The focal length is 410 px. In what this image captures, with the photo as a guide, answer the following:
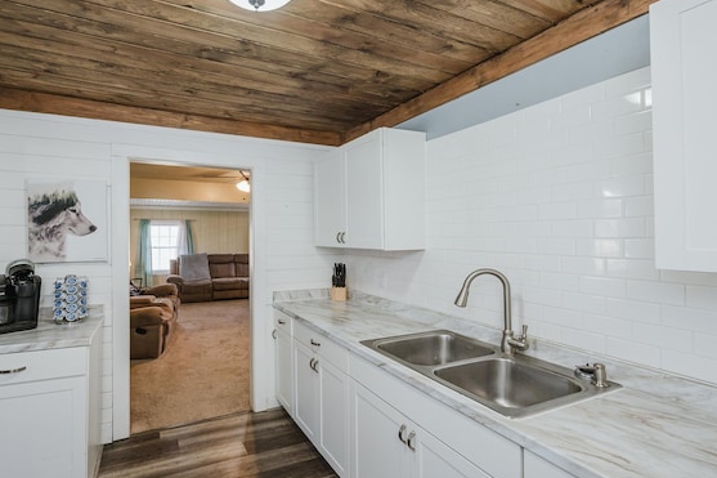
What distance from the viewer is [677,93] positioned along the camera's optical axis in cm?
113

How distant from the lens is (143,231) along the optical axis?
371 inches

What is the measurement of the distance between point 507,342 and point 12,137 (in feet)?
10.4

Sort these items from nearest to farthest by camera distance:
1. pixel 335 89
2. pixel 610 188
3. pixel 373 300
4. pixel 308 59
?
pixel 610 188 < pixel 308 59 < pixel 335 89 < pixel 373 300

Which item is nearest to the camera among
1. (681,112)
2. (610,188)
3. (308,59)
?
(681,112)

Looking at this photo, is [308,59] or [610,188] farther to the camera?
[308,59]

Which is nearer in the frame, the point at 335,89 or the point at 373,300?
the point at 335,89

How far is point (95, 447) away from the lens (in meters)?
2.45

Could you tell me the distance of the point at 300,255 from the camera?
350cm

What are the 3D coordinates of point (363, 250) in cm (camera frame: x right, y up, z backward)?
(4, -10, -337)

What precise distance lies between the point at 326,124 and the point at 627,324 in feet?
8.26

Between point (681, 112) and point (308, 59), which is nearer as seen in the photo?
point (681, 112)

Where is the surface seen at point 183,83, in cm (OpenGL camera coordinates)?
(-103, 92, -242)

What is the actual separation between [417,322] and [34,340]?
6.95 feet

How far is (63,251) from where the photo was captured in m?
2.68

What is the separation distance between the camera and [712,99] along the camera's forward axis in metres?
1.06

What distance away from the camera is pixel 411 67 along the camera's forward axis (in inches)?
86.1

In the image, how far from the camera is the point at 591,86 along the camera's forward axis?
1.70 m

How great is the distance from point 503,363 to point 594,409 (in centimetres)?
57

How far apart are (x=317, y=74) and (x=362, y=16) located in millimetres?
657

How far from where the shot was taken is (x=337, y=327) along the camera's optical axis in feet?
7.91

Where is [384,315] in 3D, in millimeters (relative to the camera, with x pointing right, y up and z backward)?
(181, -531, -2846)

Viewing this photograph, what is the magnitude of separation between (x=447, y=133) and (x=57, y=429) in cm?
269
